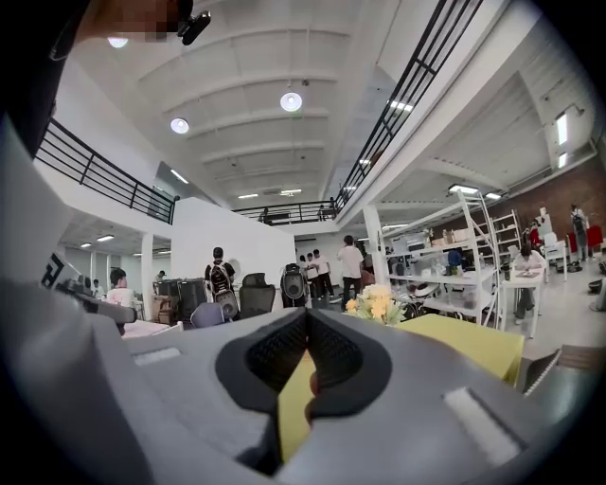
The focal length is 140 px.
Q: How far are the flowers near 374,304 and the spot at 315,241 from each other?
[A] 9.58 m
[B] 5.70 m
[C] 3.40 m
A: [B] 5.70 m
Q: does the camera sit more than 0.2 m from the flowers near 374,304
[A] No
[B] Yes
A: [B] Yes
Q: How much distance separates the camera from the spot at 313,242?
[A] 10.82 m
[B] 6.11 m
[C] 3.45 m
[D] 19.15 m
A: [B] 6.11 m
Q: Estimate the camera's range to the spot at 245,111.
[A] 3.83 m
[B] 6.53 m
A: [A] 3.83 m
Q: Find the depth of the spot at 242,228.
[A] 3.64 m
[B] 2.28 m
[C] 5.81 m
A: [A] 3.64 m
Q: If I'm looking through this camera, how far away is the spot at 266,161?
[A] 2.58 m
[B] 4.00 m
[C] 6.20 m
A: [C] 6.20 m
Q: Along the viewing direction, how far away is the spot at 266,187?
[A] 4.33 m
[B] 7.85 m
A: [B] 7.85 m
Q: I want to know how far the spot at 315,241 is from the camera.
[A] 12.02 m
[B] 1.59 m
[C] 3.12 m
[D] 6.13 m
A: [D] 6.13 m
